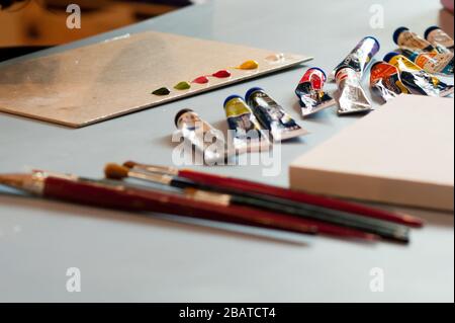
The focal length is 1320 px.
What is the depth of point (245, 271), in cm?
77.6
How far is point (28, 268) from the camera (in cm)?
79.9
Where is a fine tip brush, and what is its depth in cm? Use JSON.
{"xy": [281, 193], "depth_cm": 82.5}
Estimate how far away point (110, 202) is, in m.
0.846
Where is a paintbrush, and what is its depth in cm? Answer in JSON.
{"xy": [274, 204], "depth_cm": 81.4}
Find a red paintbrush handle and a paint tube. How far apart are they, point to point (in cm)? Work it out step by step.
Red paintbrush handle: pixel (169, 206), depth: about 82.7 cm
Paint tube: pixel (272, 115), depth: about 98.4 cm
Gap across the image: about 9.3 cm
Depth gap = 98.4 - 82.7 = 15.7 cm
Distance = sqrt(gap across the image^2 + depth gap^2) = sqrt(9.3^2 + 15.7^2) = 18.2 cm
